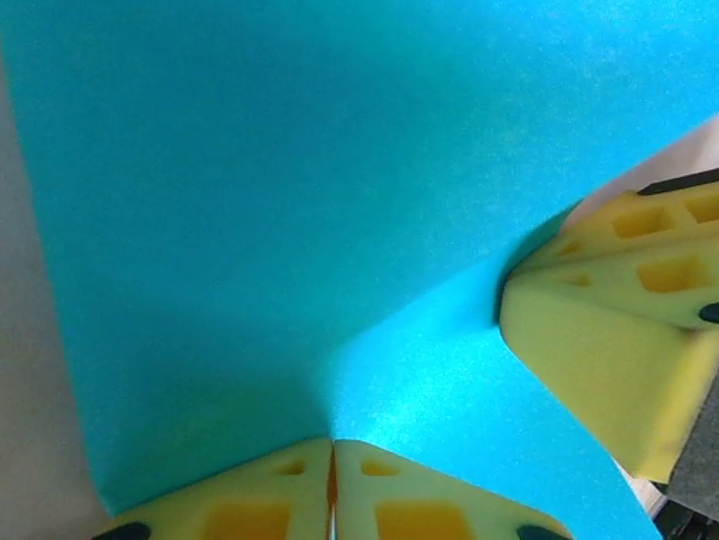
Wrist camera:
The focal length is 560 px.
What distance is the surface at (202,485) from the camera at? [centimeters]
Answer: 7.4 centimeters
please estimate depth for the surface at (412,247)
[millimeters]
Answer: 89 millimeters
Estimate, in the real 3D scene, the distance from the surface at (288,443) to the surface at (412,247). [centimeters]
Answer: 3.6 centimeters
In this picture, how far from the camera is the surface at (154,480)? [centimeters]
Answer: 7.1 centimeters
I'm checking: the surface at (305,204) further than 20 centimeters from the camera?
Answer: no
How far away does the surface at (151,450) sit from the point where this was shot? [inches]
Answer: 2.7 inches
